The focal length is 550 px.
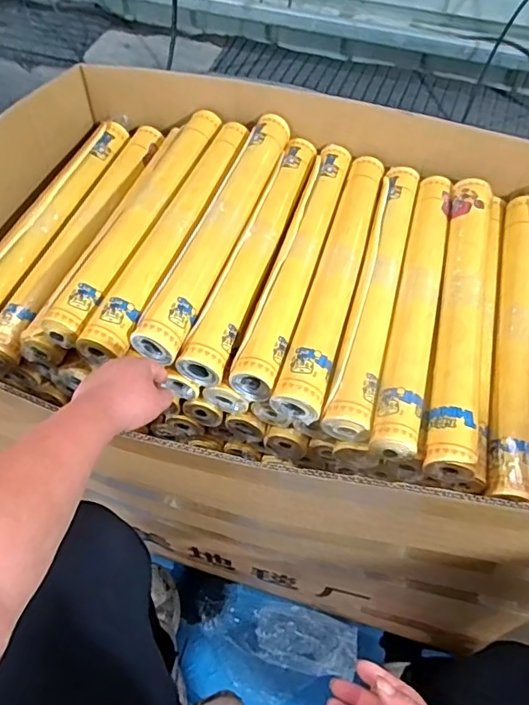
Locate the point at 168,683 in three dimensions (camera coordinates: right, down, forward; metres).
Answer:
(-0.095, 0.329, 0.542)

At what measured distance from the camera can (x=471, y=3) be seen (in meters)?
1.282

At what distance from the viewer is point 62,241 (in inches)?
33.65

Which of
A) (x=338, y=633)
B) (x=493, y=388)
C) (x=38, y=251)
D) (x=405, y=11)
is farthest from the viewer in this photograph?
(x=405, y=11)

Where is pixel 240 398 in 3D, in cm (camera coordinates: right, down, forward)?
(-3.2, 6.2, 72.4)

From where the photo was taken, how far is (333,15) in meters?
1.388

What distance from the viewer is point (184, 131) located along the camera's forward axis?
0.956 metres

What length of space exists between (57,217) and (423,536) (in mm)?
721

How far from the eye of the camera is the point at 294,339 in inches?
28.72

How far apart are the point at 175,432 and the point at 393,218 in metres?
0.473

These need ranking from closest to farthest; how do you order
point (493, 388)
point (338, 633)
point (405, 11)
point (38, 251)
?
point (493, 388) < point (38, 251) < point (338, 633) < point (405, 11)

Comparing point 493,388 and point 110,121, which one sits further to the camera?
point 110,121

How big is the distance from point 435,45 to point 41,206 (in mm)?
948

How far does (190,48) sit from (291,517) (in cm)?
140.2

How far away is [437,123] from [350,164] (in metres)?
0.154

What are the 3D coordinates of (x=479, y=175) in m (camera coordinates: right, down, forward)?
(0.357, -0.294, 0.905)

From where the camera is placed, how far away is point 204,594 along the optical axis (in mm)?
1027

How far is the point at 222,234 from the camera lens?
2.635 ft

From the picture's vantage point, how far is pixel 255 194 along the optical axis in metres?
0.861

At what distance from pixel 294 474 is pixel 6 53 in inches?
65.09

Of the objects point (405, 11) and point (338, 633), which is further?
point (405, 11)

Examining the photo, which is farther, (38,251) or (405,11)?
(405,11)

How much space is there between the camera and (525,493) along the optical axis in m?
0.660
